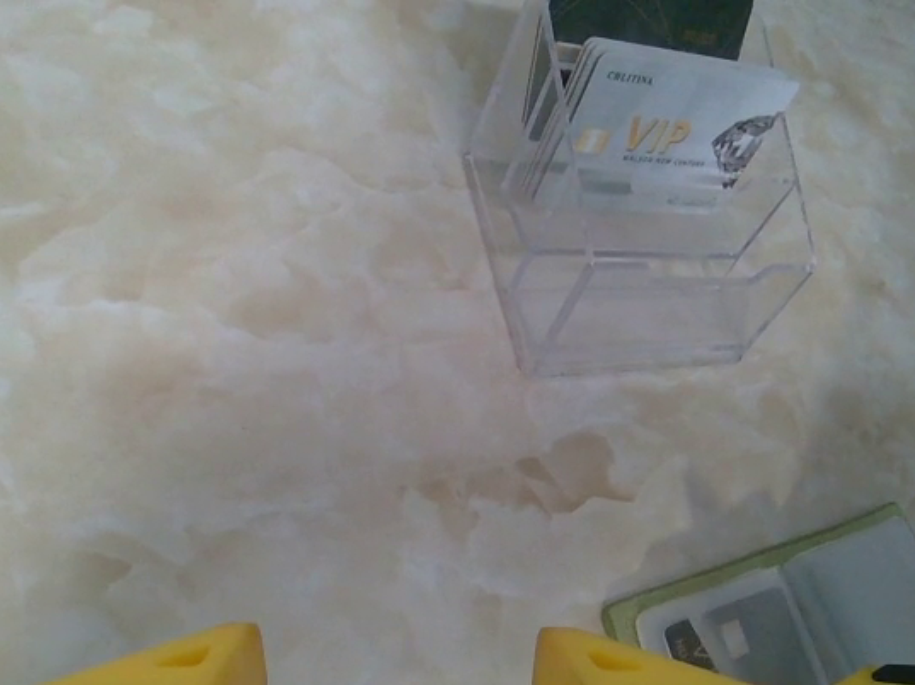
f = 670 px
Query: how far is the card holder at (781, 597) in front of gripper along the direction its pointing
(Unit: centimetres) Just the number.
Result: 11.7
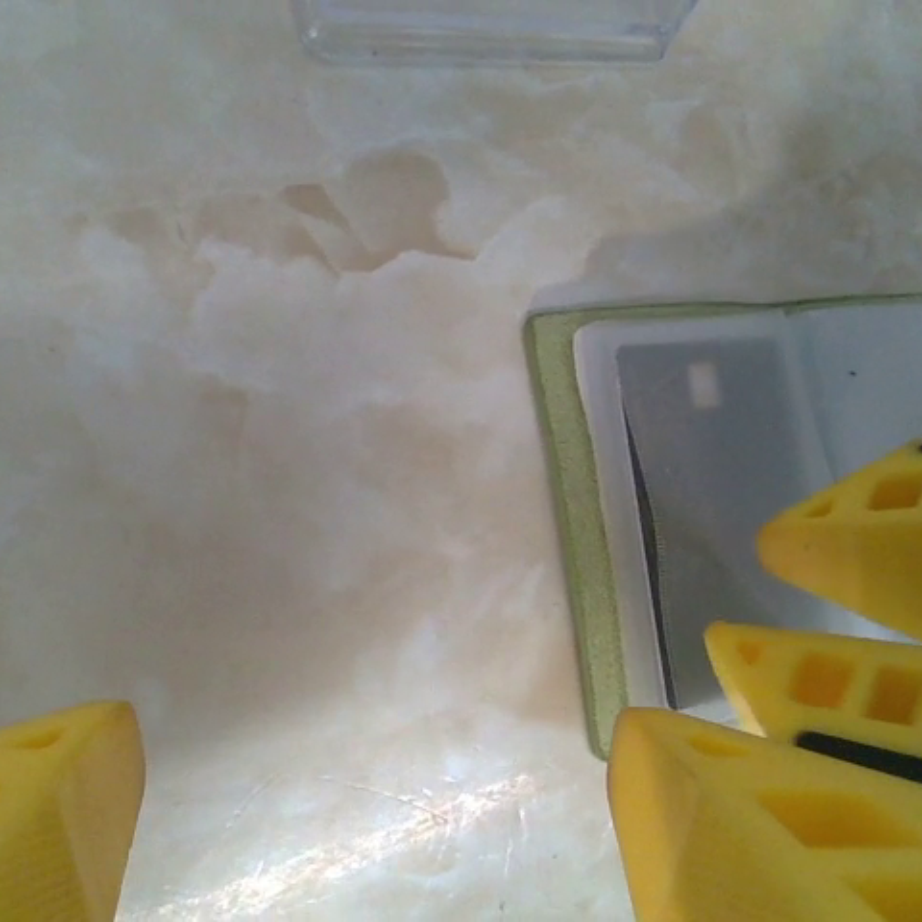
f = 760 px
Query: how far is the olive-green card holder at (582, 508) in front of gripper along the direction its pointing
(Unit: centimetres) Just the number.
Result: 8.8
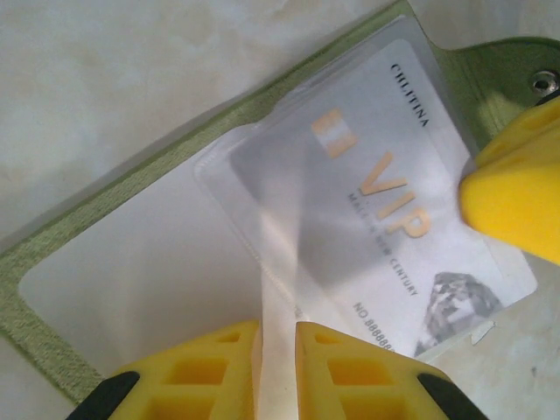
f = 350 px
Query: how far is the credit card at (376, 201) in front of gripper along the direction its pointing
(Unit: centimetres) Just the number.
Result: 2.3
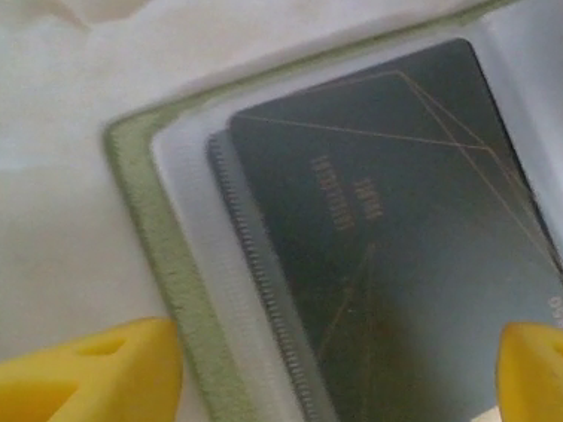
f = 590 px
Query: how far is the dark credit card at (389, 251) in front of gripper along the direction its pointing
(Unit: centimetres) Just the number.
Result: 3.2
